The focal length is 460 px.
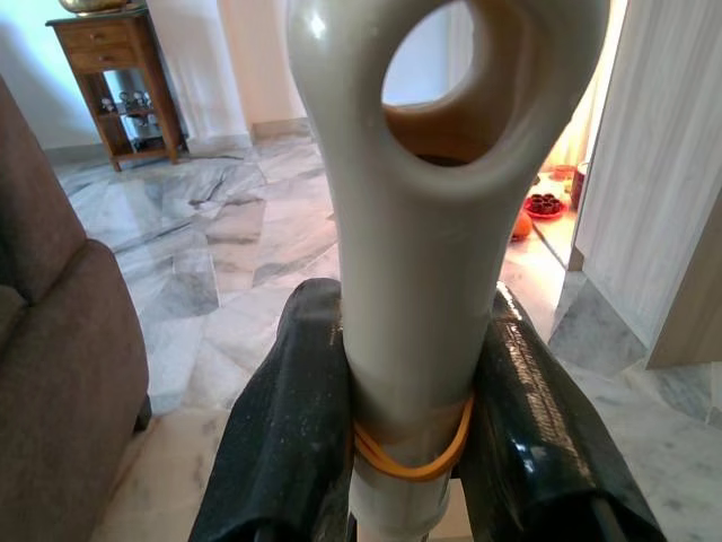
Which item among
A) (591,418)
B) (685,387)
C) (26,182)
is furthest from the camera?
(685,387)

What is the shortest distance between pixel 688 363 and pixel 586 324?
0.714 feet

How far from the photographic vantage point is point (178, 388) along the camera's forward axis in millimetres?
1061

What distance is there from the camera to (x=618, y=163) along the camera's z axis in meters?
1.010

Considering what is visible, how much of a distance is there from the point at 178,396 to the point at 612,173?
111.1 cm

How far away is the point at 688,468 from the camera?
2.679 feet

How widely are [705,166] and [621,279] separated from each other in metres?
0.349

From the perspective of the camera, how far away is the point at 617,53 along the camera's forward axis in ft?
3.194

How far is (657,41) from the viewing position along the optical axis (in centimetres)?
85.7

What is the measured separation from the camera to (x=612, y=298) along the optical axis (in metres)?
1.133

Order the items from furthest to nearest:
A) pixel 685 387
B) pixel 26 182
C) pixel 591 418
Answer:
1. pixel 685 387
2. pixel 26 182
3. pixel 591 418

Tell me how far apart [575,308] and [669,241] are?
0.332m

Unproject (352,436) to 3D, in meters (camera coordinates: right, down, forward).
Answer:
(-0.002, 0.023, 0.064)

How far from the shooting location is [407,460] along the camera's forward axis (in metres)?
0.072

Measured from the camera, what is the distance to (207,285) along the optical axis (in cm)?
139.2

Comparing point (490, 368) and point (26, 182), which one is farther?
point (26, 182)

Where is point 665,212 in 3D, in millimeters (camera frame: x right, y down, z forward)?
(582, -107, 886)

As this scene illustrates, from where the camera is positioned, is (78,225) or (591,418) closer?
(591,418)

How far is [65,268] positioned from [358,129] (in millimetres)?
895

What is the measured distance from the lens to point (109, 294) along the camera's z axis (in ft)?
2.726

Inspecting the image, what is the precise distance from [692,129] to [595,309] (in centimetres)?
50.3

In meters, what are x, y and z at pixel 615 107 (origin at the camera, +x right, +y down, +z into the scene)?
(0.547, -0.350, 0.999)
